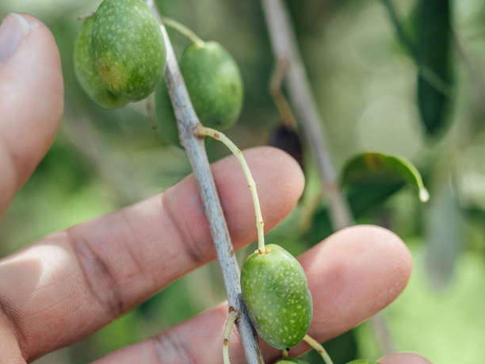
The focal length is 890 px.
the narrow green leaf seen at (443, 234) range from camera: 26.3 cm.
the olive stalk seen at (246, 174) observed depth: 17.9 cm.
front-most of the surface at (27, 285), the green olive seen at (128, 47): The green olive seen at (128, 47).
